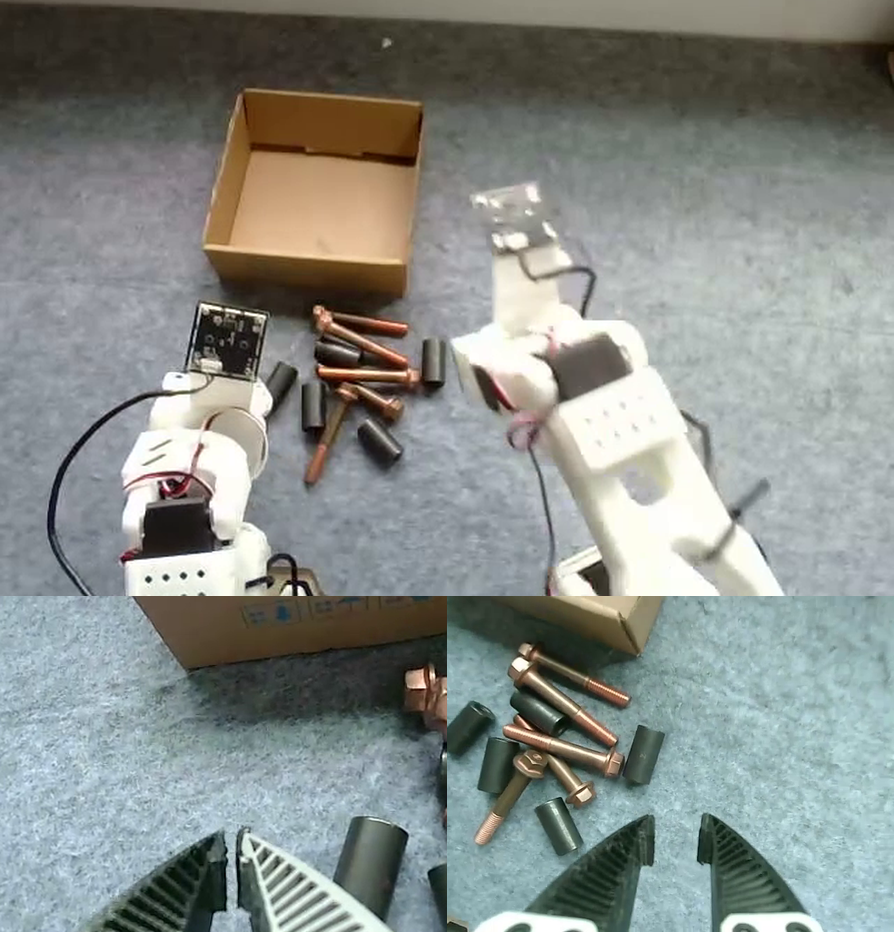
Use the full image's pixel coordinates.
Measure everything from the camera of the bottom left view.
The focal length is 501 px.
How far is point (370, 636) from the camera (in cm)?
17.9
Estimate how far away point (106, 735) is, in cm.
20.1
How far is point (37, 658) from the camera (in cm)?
22.6
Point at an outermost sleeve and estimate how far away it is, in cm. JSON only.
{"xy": [372, 861], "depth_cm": 14.2}
